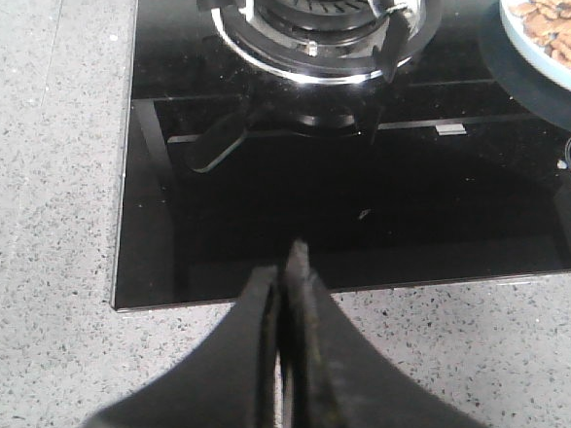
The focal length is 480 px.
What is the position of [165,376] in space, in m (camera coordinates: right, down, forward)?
(-0.017, 0.023, 0.070)

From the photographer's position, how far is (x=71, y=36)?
36.3cm

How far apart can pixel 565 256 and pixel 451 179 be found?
0.079 meters

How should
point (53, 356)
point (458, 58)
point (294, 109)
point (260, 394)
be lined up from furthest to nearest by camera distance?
point (458, 58)
point (294, 109)
point (53, 356)
point (260, 394)

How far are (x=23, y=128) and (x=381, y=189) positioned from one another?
239 millimetres

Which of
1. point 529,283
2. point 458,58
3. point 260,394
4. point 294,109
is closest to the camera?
point 260,394

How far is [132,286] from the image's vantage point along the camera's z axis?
0.878ft

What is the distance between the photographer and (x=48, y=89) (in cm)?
33.6

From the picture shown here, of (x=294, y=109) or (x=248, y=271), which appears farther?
(x=294, y=109)

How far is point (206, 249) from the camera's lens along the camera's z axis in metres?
0.279

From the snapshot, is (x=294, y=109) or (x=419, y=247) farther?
(x=294, y=109)

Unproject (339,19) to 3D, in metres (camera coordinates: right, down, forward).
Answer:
(0.038, -0.137, 0.331)

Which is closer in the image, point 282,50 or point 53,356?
point 53,356

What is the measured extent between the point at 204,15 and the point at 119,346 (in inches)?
10.17

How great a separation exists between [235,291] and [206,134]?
112 mm

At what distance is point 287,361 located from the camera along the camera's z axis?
0.347ft

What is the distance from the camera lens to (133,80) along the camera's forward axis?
0.341 metres

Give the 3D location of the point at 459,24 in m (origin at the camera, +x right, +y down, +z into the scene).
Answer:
(0.141, -0.153, 0.380)

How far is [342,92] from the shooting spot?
34.0 cm

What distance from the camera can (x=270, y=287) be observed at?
0.112 metres

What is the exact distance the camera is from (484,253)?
11.18 inches

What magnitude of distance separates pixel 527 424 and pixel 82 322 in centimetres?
23.4

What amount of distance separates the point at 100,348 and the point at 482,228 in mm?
228
